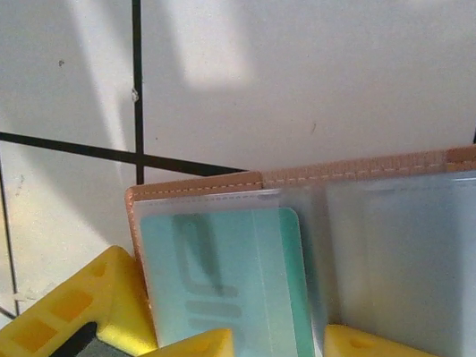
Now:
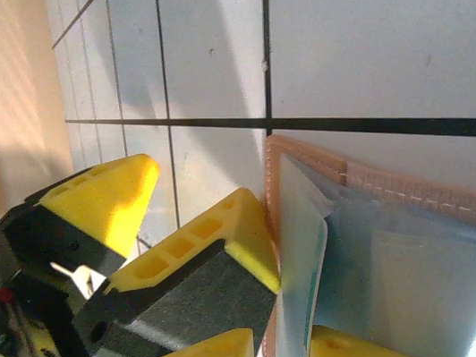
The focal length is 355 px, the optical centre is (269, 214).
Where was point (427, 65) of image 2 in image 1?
[315, 131]
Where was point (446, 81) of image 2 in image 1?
[332, 149]
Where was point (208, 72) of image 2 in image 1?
[55, 86]
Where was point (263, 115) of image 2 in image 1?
[132, 150]
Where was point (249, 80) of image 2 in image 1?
[113, 107]
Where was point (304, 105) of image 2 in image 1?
[183, 146]
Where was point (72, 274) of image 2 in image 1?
out of view
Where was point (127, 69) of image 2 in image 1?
out of view
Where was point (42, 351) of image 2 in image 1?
out of view
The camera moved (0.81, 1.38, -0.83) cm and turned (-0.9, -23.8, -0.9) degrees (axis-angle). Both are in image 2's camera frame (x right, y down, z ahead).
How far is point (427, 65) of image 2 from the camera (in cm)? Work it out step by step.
Same point in image 1: (315, 131)
Lens distortion: small
Corrected for the turn = (315, 131) rotated by (0.9, 23.8, 0.9) degrees = (486, 113)
Shift in x = 486 - 427 = 59 px
Pixels from centre = 486 - 269 = 217 px
Depth = (focal length * move right - pixels from centre * move ahead) / shift = (355 * 0.81 - 217 * (-0.83)) / 59 = (287.55 - (-180.11)) / 59 = 467.66 / 59 = 7.9 cm
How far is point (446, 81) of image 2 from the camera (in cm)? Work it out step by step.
Same point in image 1: (332, 149)
Lens distortion: small
Corrected for the turn = (332, 149) rotated by (0.9, 23.8, 0.9) degrees = (509, 133)
Shift in x = 509 - 446 = 63 px
Pixels from centre = 509 - 269 = 240 px
Depth = (focal length * move right - pixels from centre * move ahead) / shift = (355 * 0.81 - 240 * (-0.83)) / 63 = (287.55 - (-199.2)) / 63 = 486.75 / 63 = 7.7 cm
